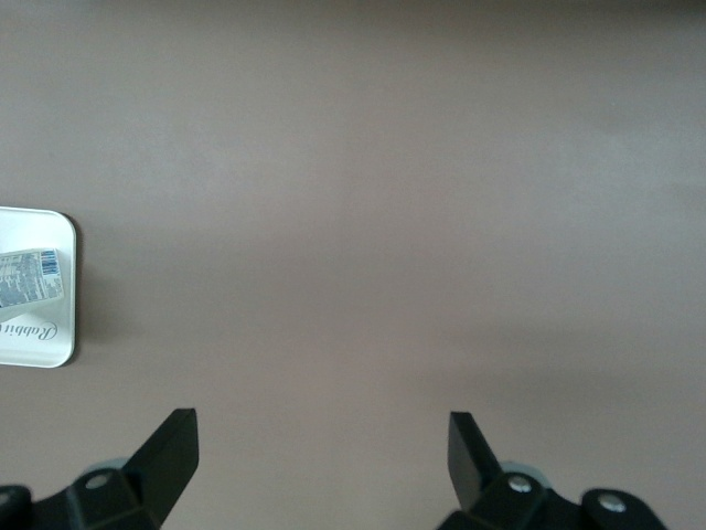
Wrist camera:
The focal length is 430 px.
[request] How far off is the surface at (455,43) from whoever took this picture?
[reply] About 0.555 m.
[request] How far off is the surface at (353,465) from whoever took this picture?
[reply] About 0.614 m.
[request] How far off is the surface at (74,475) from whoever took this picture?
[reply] About 0.620 m.
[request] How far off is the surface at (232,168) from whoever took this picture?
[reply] About 0.574 m.
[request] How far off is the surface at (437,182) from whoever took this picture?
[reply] About 0.574 m.
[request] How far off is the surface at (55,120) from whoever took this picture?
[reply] About 0.569 m.
